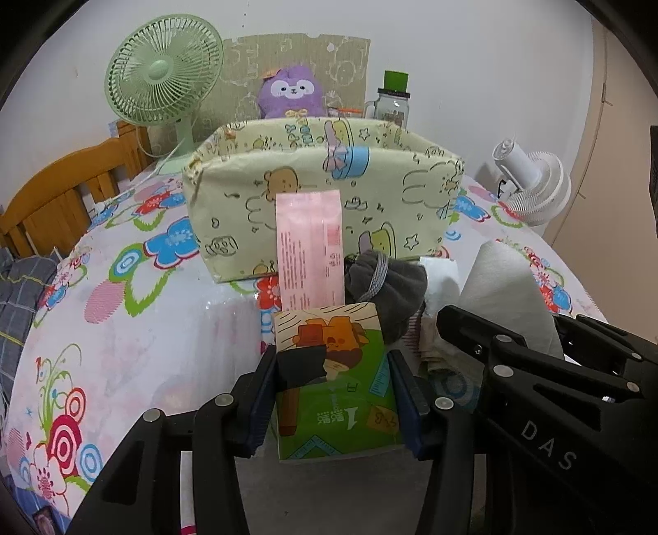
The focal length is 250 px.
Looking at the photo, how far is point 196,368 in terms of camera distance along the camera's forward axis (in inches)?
5.41

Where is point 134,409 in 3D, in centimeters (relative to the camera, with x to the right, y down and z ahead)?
(-12.5, 7.7, 11.0)

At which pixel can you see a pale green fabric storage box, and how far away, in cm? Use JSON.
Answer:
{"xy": [370, 199], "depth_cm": 15.7}

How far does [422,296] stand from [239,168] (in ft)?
0.44

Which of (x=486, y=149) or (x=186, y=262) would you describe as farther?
(x=486, y=149)

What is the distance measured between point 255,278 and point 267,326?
0.05 meters

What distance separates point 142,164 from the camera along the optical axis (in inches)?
17.47

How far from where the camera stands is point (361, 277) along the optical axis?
0.15m

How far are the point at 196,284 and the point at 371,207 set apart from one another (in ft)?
0.49

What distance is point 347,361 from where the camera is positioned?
0.10 meters

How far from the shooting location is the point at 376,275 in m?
0.15

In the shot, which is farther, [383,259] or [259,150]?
[259,150]

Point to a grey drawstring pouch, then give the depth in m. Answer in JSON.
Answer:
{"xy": [387, 284], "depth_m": 0.151}

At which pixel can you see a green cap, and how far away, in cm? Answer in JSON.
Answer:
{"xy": [396, 81], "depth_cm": 38.0}

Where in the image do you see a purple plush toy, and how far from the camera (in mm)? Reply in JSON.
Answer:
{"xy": [288, 93], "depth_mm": 392}

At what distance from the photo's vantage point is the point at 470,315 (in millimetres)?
108

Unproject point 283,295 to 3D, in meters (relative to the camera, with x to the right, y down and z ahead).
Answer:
(-0.029, 0.004, 0.148)

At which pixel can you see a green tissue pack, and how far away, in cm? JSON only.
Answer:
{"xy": [333, 379], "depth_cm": 9.7}

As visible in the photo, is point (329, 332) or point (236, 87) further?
point (236, 87)

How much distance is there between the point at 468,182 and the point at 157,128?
0.72 meters

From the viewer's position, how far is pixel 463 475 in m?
0.04

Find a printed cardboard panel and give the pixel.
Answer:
(296, 54)

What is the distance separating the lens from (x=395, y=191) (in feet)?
0.52
